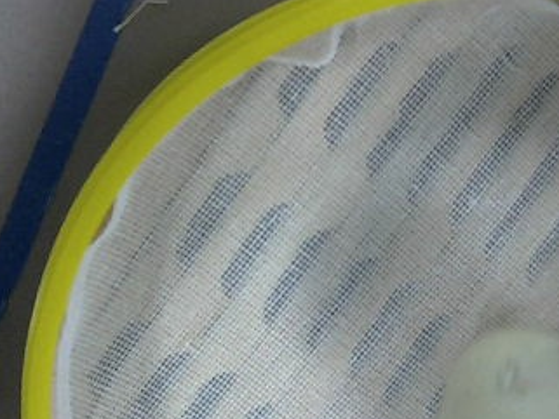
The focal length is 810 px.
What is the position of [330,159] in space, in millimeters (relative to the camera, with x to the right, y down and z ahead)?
(14, -14, 217)

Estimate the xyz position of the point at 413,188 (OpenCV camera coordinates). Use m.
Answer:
(0.037, -0.006, 0.221)

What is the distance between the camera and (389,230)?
22.3 centimetres

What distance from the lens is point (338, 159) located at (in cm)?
21.7

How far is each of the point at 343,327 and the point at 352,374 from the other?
0.01 m

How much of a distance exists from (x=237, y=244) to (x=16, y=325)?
0.255 ft

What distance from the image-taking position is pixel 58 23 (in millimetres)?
233

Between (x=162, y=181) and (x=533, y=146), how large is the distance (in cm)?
10.2

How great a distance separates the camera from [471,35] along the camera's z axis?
20.9 centimetres

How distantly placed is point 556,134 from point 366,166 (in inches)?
2.13

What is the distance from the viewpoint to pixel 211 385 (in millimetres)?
229

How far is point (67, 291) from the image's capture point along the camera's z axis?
0.19m

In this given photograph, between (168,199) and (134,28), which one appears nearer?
(168,199)

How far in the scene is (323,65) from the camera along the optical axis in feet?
0.69

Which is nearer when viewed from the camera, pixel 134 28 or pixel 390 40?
pixel 390 40

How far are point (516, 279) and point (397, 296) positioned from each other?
1.37 inches

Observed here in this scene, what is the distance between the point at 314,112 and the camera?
21.4 cm

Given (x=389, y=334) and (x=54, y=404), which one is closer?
(x=54, y=404)

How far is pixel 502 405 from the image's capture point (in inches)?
9.31

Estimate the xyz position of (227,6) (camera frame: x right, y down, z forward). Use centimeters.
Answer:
(-1.5, -5.9, 23.4)

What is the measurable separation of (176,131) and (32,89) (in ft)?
0.19
